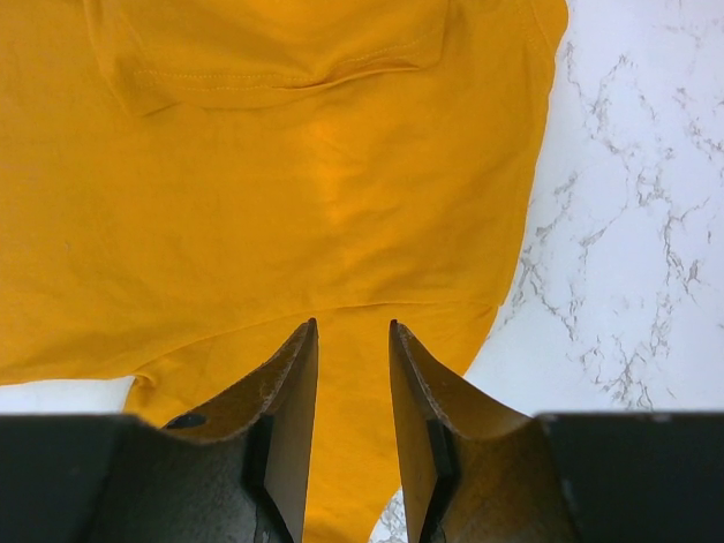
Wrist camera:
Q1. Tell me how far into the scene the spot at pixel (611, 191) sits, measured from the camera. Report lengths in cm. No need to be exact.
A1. ~25 centimetres

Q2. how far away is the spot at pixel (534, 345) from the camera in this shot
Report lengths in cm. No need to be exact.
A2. ~26 centimetres

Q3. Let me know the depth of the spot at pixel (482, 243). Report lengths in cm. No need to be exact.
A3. ~24 centimetres

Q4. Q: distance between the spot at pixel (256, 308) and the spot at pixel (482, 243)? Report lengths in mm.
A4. ~125 millimetres

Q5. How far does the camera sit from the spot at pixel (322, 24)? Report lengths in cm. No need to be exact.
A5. ~22 centimetres

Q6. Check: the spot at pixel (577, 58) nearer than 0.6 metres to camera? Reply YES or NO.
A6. YES

